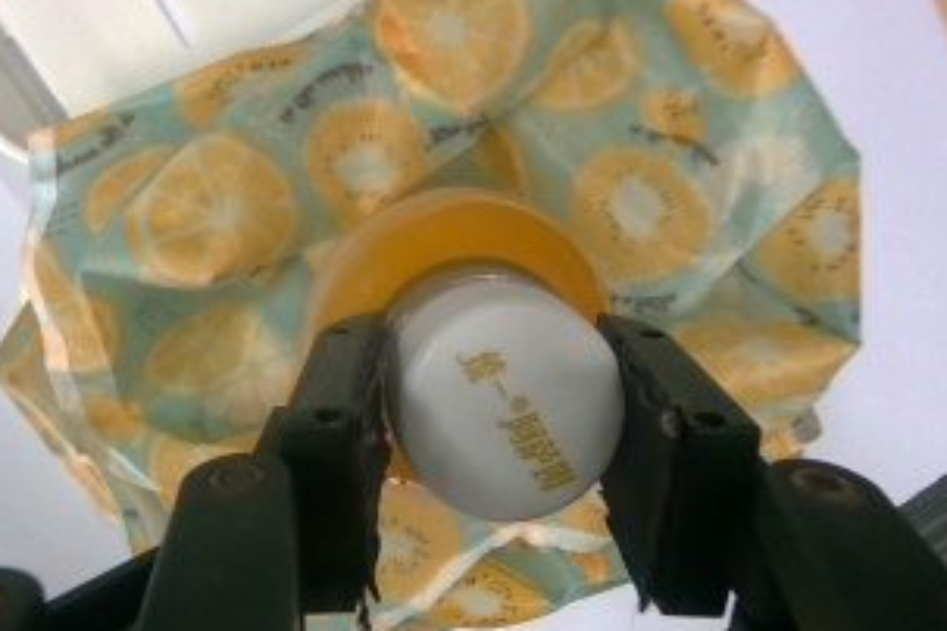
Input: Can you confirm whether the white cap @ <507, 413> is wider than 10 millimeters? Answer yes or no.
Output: Yes.
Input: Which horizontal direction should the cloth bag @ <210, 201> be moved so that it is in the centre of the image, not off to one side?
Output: Right.
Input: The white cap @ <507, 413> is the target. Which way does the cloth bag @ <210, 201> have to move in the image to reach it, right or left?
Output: Right.
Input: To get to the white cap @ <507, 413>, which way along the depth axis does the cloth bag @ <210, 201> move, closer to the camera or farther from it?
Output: Closer.
